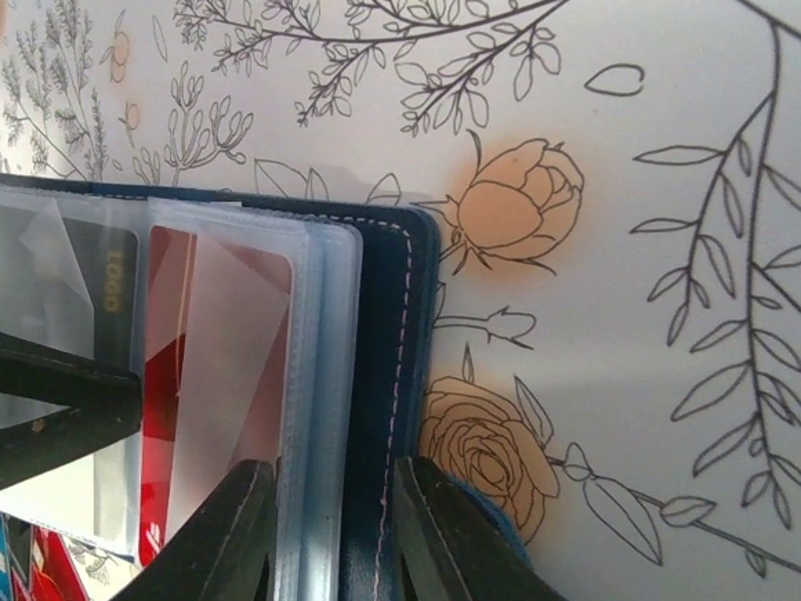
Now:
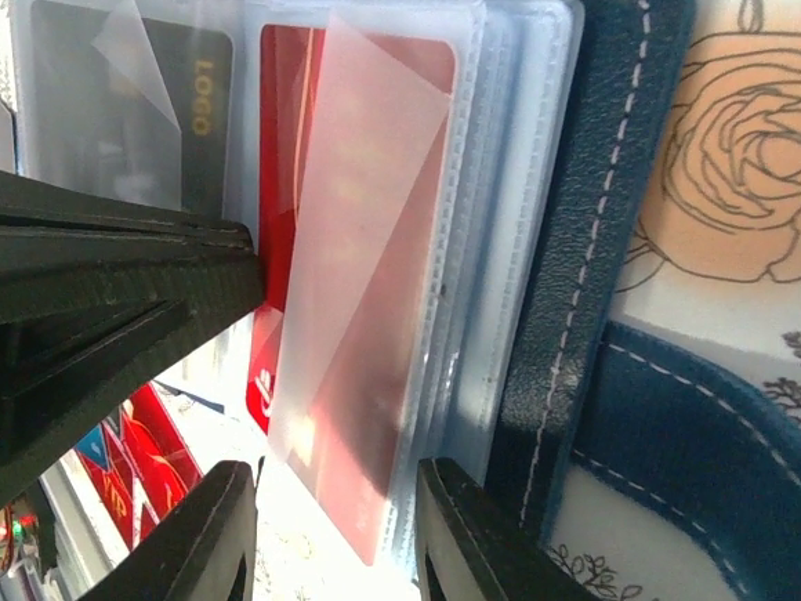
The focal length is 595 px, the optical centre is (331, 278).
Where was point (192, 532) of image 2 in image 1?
on the gripper
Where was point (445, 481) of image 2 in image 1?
on the gripper
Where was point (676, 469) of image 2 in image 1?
out of view
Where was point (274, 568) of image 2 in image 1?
out of view
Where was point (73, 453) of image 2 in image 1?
out of view
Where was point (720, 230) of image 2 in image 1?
hidden
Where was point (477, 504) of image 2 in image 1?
on the gripper
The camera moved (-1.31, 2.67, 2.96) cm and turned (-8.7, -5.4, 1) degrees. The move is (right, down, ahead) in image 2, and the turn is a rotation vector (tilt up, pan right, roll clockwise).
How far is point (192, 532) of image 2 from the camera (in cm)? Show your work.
Same point in image 1: it moves with the camera, so can't triangulate
Depth by eye ≈ 6.8 cm
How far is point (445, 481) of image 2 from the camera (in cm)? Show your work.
Same point in image 1: it moves with the camera, so can't triangulate
Depth by eye ≈ 8.3 cm
